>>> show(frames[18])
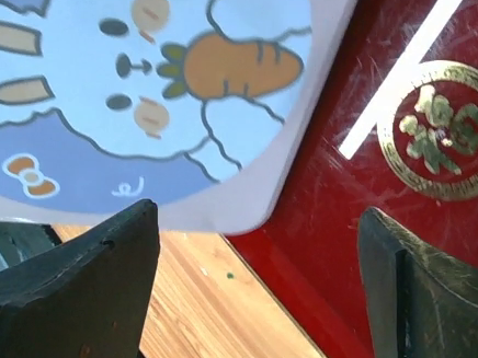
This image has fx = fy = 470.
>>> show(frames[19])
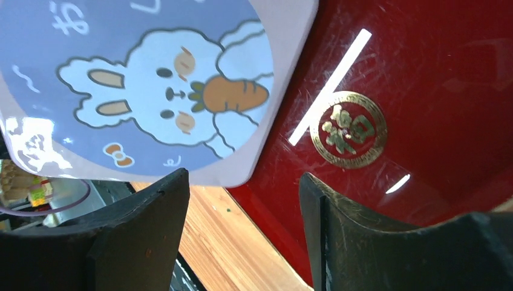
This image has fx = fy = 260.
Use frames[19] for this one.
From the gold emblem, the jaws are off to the left as seen in the photo.
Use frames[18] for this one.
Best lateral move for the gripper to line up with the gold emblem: right.
